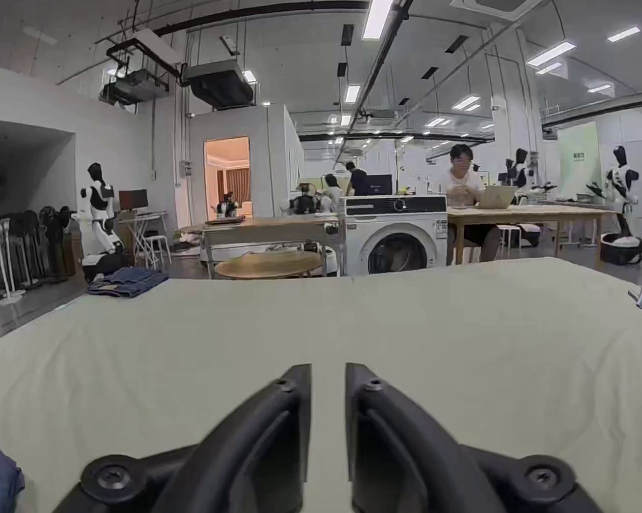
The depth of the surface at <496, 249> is 7 ft.
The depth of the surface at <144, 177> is 17 ft.
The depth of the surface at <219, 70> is 14 ft.
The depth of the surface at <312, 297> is 3 ft.
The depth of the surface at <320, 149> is 27 ft.
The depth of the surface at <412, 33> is 18 ft.
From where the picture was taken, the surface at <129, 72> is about 13 ft away.
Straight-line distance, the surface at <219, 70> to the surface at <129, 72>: 6 ft.
